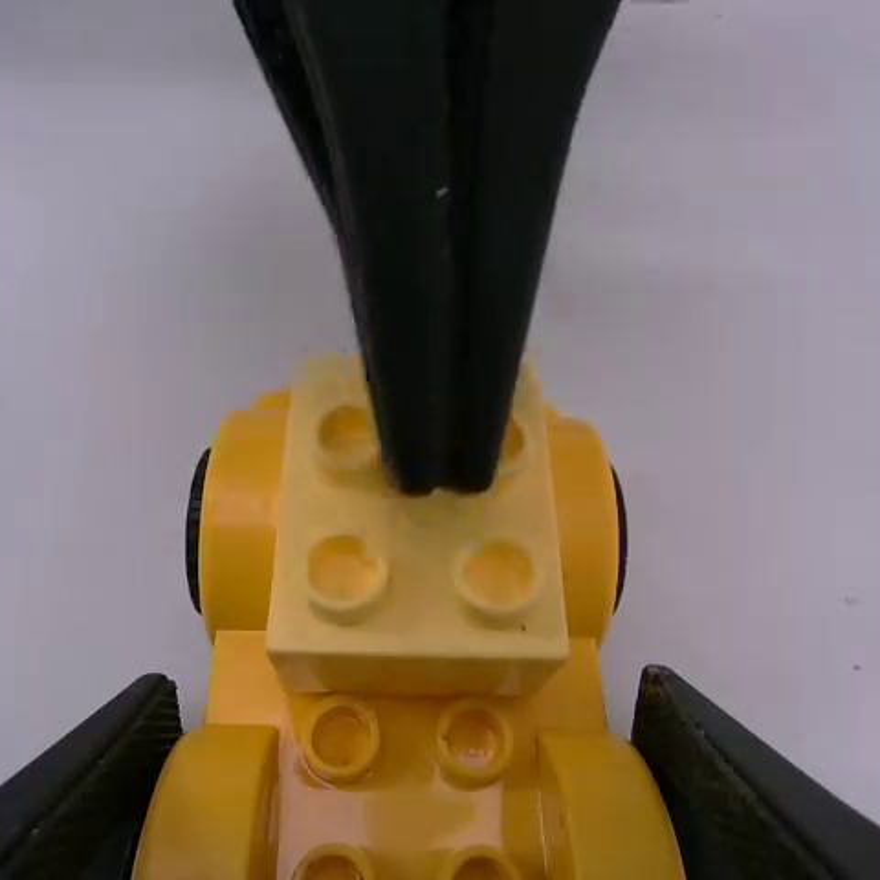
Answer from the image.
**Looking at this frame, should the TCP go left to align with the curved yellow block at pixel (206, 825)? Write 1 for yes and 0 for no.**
1

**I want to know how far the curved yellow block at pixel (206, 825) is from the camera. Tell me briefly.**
Roughly 2.8 inches from the viewpoint.

